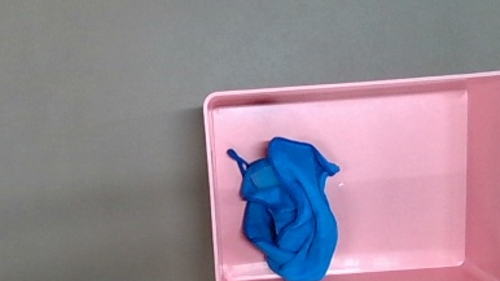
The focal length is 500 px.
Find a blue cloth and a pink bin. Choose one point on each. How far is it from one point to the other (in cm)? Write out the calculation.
Blue cloth: at (290, 223), depth ≈ 57.9 cm
Pink bin: at (428, 192), depth ≈ 60.3 cm
Difference across the image ≈ 17.6 cm
Depth difference = 60.3 - 57.9 = 2.4 cm
Total distance = √(difference across the image² + depth difference²) = √(17.6² + 2.4²) = 17.8 cm
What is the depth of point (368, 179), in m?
0.60
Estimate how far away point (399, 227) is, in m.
0.61
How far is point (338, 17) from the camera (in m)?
0.57
